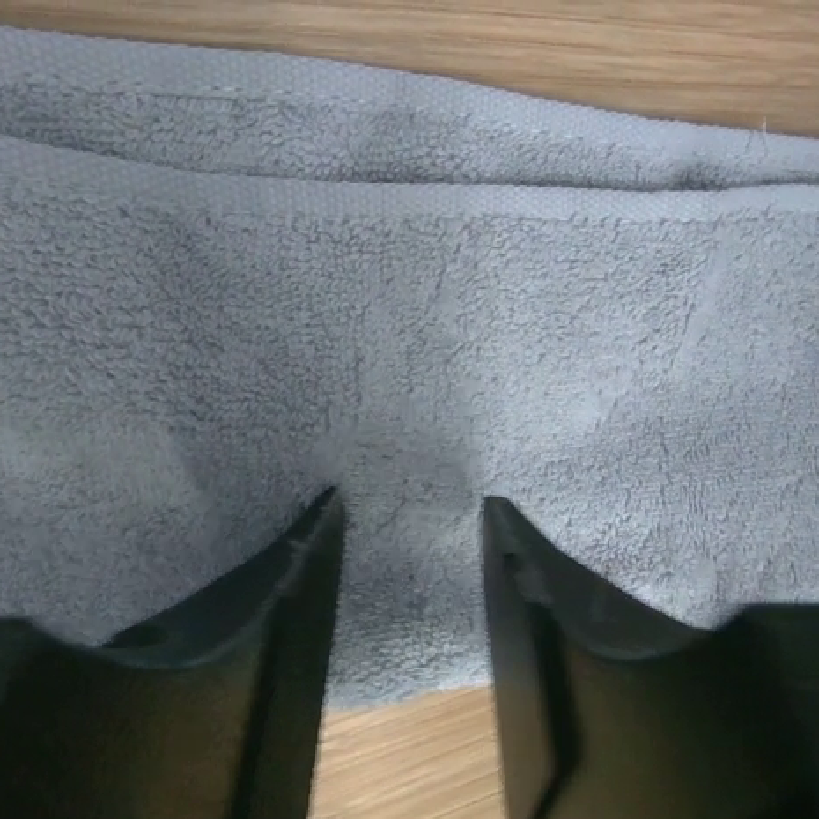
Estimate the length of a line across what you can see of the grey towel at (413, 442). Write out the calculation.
Physical span ≈ 13.3 cm
Edge pixels: (387, 698), (450, 81)
Apparent span = √((450 - 387)² + (698 - 81)²) = 620 px
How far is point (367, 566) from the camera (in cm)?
15.5
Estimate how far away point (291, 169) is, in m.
0.122
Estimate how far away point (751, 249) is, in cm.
16.8
